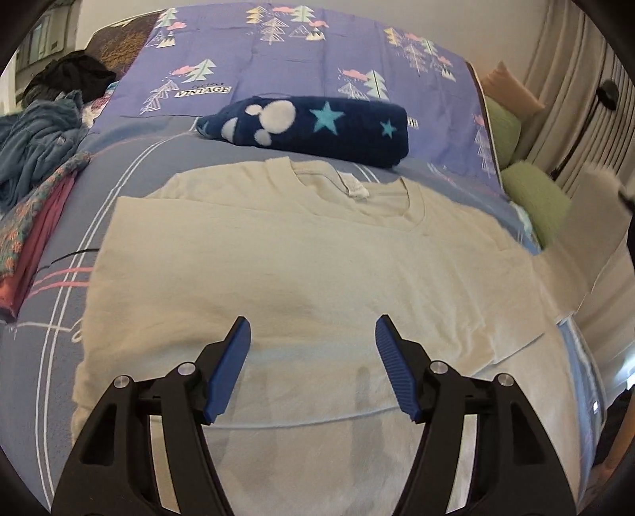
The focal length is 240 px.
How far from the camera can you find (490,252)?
240mm

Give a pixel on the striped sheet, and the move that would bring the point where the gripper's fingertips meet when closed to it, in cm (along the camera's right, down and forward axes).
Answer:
(131, 170), offset (-22.8, -14.5, 9.6)

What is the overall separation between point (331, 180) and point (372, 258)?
0.101 m

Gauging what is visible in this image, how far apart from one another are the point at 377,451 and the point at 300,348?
7.6 centimetres

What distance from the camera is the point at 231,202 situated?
0.194 m

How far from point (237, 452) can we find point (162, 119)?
0.598 meters

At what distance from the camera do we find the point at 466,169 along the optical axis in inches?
27.72

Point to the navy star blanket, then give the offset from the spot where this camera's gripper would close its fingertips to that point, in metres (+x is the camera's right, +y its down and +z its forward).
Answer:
(317, 127), offset (0.004, -0.235, 0.205)

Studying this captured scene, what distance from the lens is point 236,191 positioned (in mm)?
205

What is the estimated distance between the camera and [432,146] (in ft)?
2.185

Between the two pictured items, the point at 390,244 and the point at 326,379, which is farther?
the point at 390,244

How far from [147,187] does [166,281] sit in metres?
0.140

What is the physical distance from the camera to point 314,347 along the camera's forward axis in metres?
0.136

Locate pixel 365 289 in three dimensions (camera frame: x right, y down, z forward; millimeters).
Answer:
(36, 22, 169)

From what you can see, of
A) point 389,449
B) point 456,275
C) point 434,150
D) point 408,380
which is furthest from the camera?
point 434,150

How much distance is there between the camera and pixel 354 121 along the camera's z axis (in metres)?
0.329

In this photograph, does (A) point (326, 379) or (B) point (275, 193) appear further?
(B) point (275, 193)

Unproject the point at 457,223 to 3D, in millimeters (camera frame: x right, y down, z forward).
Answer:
(174, -43, 262)

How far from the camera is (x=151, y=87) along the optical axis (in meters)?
0.508
